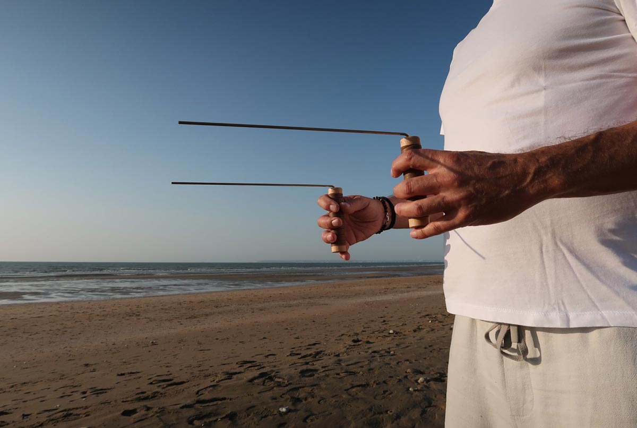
- real length of the metal rod at (292, 128): 29 cm
